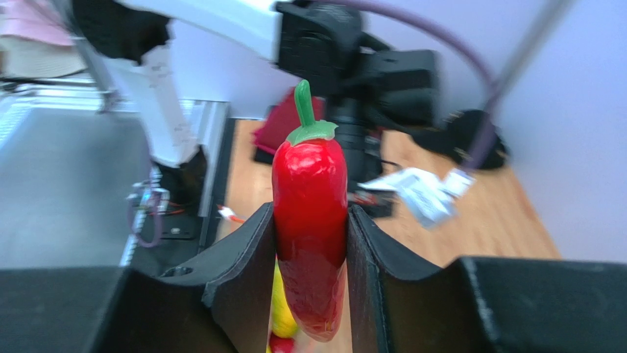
Given the surface at (595, 240) and the glossy red toy chili pepper at (309, 162), return the one closer to the camera.
[A] the glossy red toy chili pepper at (309, 162)
[B] the surface at (595, 240)
-> A
How far does the camera sit from the surface at (242, 208)?
[A] 140.1 cm
[B] 296.6 cm
[C] 66.2 cm
-> C
Between the surface at (505, 144) and the surface at (382, 192), which is at greater depth?
[A] the surface at (382, 192)
[B] the surface at (505, 144)
-> B
